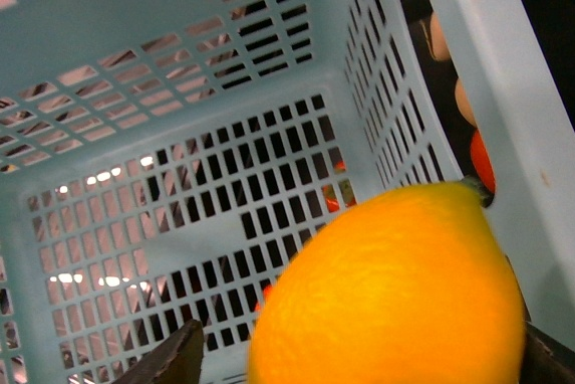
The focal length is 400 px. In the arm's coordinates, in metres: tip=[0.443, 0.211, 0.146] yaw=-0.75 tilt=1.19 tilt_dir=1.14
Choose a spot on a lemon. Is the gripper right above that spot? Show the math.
Lemon: at (386, 331)
Going straight down, the gripper lands at: (352, 335)
Offset right in the picture ~ 0.019 m
Offset up in the picture ~ -0.007 m
Picture right, in the arm's axes = (cos(yaw), sin(yaw)) = (cos(-0.75), sin(-0.75)) = (0.732, -0.682)
Picture up, in the arm's axes = (-sin(yaw), cos(yaw)) = (0.682, 0.732)
Move = offset right * picture right + offset up * picture up = 0.019 * (0.732, -0.682) + (-0.007) * (0.682, 0.732) = (0.009, -0.018) m
Goal = tip + move = (0.443, 0.211) + (0.009, -0.018) = (0.452, 0.193) m
Length of the move = sqrt(0.009**2 + (-0.018)**2) = 0.02012 m
Lined up (within 0.02 m)? 0.02012 >= 0.02, so no
